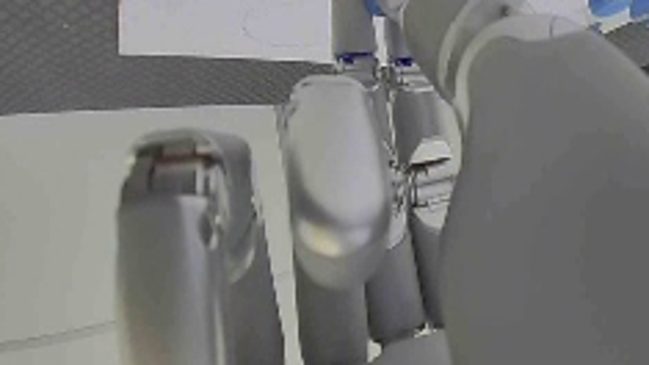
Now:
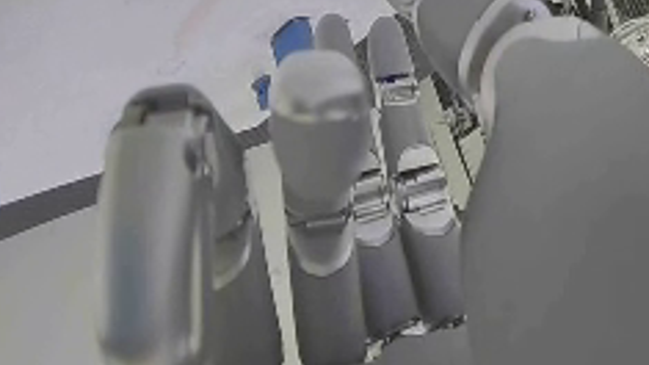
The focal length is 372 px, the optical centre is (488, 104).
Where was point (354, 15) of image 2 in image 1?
out of view
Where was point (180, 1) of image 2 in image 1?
out of view
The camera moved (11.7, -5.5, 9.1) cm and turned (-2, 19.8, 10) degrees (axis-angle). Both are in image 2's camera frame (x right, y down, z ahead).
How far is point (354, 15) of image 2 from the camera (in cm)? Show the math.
In image 1: out of view, so can't triangulate
Depth ~ 23.0 cm
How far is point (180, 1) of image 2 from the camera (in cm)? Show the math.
In image 1: out of view, so can't triangulate
Depth ~ 11.7 cm
